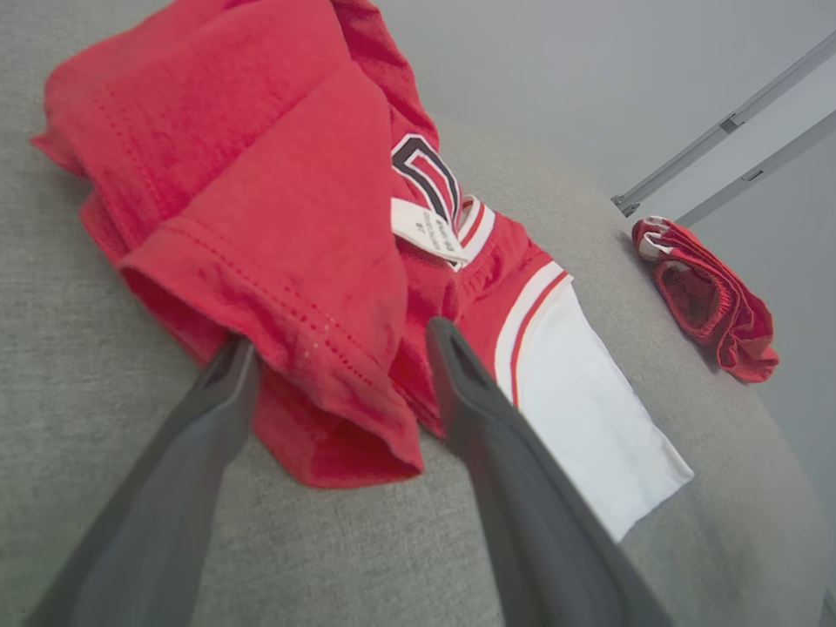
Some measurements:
Pushed sideways the long way to the frame's border, which border does the red cloth @ 721,314 hit, left or right?
A) left
B) right
A)
If the red cloth @ 721,314 were dragged vertically to the bottom of the photo, would the bottom-left quarter contain it?
A) yes
B) no
B)
